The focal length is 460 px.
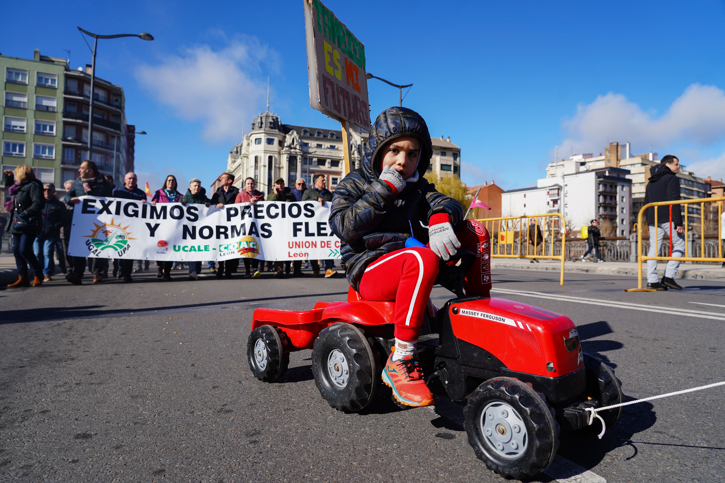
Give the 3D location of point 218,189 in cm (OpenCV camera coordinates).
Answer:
(-364, -130, 1152)

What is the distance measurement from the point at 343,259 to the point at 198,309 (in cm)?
381

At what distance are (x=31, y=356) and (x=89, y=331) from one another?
0.98 m

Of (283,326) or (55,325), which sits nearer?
(283,326)

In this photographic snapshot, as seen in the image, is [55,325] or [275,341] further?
[55,325]

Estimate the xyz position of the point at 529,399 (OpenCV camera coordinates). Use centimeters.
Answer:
(61, 58, 168)

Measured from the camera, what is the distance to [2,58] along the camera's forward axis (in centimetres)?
6234

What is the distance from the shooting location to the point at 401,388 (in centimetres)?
212

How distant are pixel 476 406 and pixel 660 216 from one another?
27.7 feet

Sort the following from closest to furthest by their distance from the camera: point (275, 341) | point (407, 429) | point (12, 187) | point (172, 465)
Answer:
point (172, 465), point (407, 429), point (275, 341), point (12, 187)

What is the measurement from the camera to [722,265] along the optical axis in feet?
52.1

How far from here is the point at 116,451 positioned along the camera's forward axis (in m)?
1.98

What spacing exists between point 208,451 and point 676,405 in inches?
96.4

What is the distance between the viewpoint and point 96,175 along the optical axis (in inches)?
392

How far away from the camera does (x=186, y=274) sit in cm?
1150

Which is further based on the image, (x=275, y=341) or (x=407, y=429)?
(x=275, y=341)

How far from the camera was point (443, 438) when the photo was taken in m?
2.13

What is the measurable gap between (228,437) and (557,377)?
148 cm

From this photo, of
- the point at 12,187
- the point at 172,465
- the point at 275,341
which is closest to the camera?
the point at 172,465

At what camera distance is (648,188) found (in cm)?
905

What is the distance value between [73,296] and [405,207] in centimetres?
660

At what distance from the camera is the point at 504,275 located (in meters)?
11.9

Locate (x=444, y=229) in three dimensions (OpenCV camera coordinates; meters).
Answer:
(0.40, -0.06, 2.22)
